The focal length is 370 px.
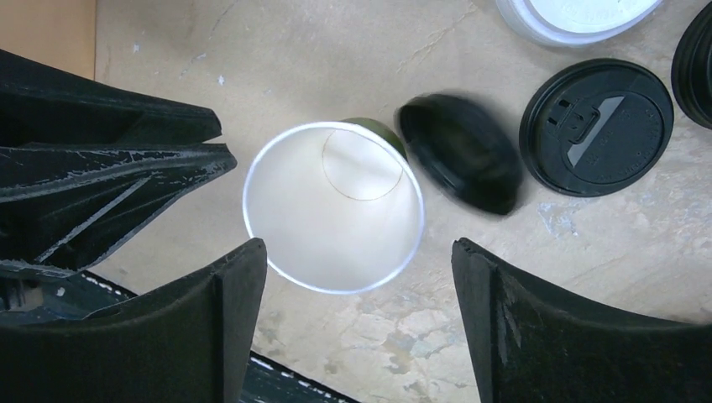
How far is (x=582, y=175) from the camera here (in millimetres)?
239

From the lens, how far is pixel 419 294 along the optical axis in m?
0.306

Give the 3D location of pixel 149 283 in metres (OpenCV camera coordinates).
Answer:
(-0.207, 0.073, 0.351)

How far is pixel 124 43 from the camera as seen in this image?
0.902ft

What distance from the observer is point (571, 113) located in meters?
0.224

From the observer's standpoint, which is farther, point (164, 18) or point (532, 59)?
point (164, 18)

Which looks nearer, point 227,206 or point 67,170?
point 67,170

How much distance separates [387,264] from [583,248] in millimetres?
173

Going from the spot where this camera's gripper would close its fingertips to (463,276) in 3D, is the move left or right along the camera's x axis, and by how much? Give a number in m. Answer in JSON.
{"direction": "right", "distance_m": 0.039}

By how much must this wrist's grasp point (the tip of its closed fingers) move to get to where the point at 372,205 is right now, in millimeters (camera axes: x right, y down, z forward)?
(9, -17, 120)

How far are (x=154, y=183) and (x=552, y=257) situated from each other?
267 mm

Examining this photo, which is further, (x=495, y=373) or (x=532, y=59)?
(x=532, y=59)

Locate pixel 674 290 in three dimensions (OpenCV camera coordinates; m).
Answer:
(0.233, 0.062, 0.269)

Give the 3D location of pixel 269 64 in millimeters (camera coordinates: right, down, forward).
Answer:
(-67, -104, 263)

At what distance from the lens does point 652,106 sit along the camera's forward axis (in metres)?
0.218

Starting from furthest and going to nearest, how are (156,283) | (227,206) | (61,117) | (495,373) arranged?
1. (156,283)
2. (227,206)
3. (61,117)
4. (495,373)

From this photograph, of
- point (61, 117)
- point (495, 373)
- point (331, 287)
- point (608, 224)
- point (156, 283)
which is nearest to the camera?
point (495, 373)

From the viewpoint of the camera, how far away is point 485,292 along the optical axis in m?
0.111

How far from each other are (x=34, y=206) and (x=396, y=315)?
0.846 ft

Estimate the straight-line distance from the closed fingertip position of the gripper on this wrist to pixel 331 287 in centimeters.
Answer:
4.7

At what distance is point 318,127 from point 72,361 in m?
0.124

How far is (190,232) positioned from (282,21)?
194 mm

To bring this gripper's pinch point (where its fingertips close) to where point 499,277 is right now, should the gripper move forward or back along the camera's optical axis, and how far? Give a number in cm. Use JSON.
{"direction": "back", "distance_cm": 4.9}

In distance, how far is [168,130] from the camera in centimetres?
15.5

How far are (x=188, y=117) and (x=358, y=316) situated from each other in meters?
0.228

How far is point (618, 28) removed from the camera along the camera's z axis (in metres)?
0.190

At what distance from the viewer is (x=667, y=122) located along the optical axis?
219mm
